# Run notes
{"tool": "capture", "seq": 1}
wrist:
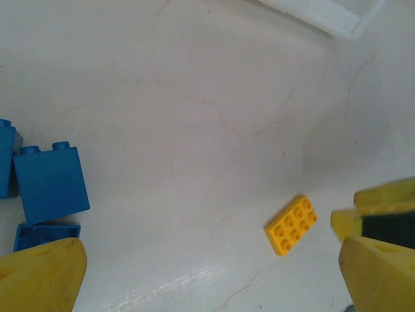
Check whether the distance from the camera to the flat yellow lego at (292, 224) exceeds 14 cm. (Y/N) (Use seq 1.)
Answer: Y.
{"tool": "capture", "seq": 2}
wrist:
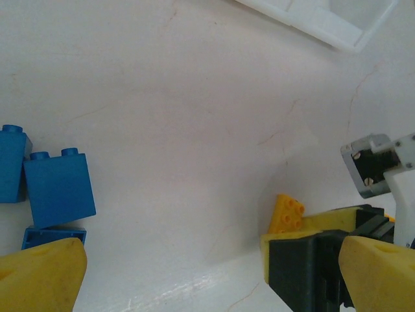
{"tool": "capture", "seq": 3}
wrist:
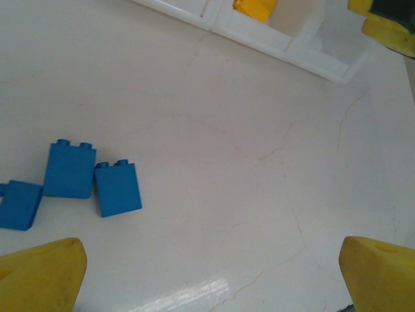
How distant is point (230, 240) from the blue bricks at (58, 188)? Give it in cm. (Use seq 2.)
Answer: 15.0 cm.
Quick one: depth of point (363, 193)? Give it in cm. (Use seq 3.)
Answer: 41.8 cm.
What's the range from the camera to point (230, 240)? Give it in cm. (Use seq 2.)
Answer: 23.3 cm.
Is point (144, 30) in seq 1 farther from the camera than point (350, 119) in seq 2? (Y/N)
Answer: N.
